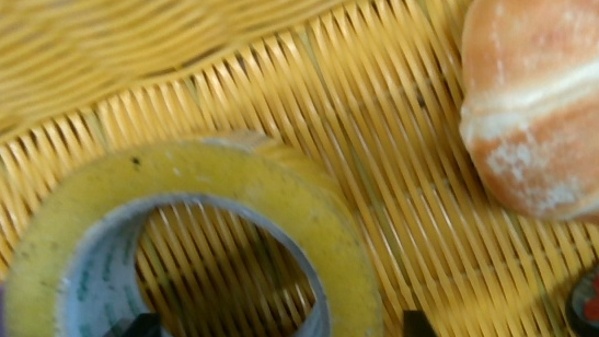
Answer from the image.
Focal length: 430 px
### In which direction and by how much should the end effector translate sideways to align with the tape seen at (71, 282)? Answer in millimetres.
left: 63

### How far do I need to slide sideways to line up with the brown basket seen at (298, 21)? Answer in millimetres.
right: 6

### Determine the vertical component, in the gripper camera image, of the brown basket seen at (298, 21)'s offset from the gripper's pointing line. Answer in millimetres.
up: 112

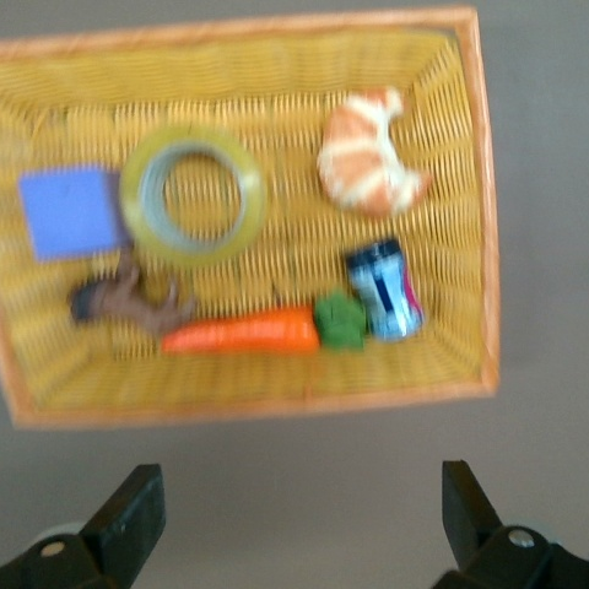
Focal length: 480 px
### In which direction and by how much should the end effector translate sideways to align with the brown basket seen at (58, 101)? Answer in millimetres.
left: 209

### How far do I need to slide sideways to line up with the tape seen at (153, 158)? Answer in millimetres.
left: 126

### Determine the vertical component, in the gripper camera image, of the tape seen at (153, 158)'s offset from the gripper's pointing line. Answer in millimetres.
up: 141

